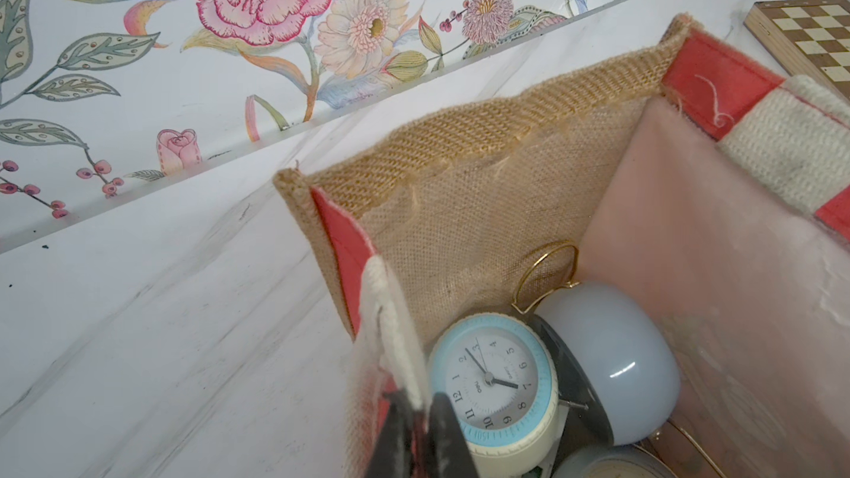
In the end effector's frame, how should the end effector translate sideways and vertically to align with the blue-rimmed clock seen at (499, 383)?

right: 0.048 metres; down: 0.119 metres

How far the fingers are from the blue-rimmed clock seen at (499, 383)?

0.166 metres

